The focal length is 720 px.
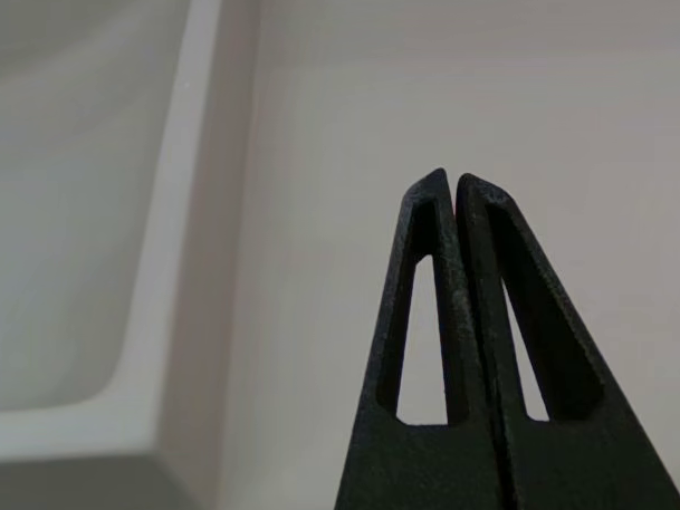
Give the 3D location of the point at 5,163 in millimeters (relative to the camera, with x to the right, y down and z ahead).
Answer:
(-190, -53, 427)

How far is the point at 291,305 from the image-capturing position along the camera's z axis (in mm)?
298

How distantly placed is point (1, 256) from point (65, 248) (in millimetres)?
38

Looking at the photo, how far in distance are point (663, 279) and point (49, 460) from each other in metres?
0.233

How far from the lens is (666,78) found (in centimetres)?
35.2

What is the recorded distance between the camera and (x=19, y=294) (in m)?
0.362

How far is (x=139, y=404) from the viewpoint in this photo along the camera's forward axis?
0.223 meters

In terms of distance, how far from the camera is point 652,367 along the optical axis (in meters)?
0.264

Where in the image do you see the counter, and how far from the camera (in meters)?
(638, 104), 0.343 meters

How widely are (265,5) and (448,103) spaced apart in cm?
13.3

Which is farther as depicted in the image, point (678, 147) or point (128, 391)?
point (678, 147)

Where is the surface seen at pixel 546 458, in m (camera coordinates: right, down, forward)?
(0.022, 0.021, 0.074)

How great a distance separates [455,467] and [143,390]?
6.63 inches

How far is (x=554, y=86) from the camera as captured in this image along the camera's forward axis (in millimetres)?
356

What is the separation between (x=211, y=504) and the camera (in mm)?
253

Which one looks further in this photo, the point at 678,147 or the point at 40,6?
the point at 40,6

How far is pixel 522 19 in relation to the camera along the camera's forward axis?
0.389 m

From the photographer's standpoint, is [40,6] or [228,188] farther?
[40,6]
